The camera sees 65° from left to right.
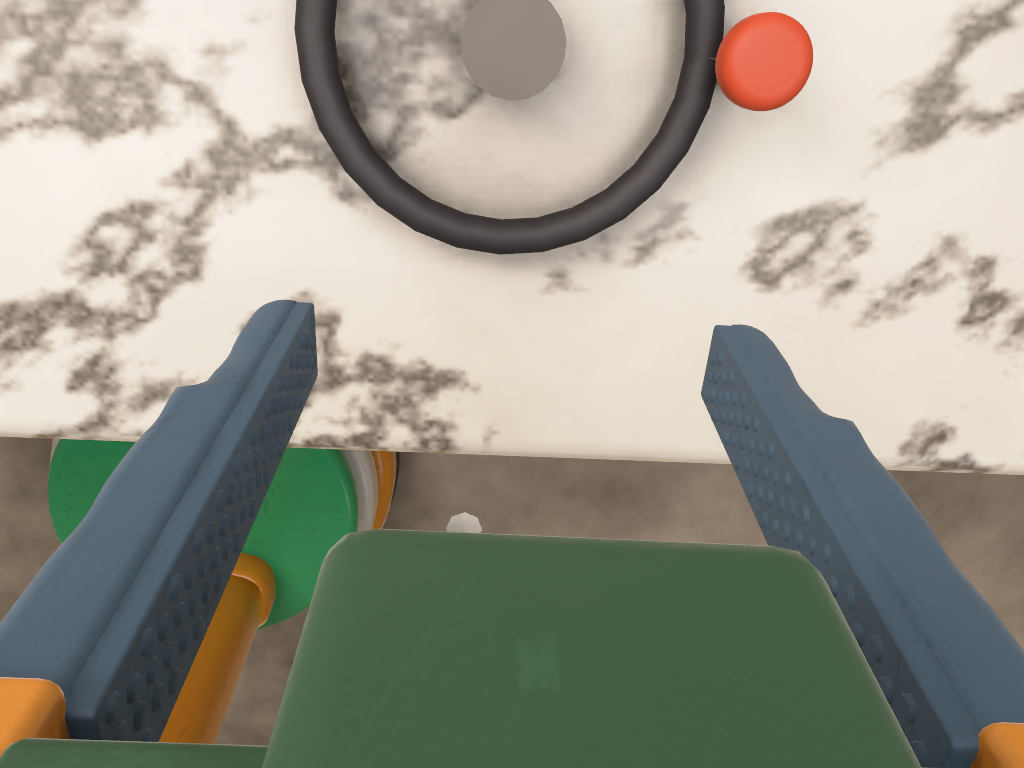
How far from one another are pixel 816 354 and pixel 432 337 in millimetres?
122

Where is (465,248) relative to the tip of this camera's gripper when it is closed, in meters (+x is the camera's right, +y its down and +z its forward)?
(-0.013, -0.031, 0.057)

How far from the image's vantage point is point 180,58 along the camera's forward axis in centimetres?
21.6

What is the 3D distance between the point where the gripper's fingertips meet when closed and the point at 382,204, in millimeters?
74

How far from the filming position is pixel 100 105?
0.220 metres

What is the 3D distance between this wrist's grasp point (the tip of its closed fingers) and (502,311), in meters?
0.080

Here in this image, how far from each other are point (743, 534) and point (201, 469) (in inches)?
46.90

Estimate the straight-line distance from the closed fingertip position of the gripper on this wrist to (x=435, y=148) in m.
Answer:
0.086

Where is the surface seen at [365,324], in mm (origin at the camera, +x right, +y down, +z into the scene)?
(-45, -18, 247)

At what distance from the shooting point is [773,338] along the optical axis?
10.02 inches

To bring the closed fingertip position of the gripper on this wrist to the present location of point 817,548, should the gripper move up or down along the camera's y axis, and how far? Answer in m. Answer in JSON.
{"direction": "down", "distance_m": 0.029}

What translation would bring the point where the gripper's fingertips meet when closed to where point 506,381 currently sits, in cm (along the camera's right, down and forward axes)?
(-0.2, 0.6, 8.8)

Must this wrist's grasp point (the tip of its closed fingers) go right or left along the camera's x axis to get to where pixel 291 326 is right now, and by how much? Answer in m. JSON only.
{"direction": "left", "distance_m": 0.042}

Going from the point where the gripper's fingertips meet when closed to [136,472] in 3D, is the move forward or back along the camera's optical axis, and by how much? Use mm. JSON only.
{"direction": "back", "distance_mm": 62}

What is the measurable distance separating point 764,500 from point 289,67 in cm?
16.9

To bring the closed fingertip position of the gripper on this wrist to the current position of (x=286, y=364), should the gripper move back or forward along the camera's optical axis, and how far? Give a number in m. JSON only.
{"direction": "back", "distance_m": 0.026}

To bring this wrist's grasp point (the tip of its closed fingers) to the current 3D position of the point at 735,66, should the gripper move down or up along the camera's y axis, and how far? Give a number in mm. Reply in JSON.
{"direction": "up", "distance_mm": 67}

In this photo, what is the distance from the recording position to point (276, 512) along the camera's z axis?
0.936m

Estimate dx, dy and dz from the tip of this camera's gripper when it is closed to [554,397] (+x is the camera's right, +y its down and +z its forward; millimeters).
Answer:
(13, 11, 91)

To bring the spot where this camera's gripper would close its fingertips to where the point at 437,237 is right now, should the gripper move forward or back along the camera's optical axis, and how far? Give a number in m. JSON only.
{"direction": "forward", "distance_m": 0.055}
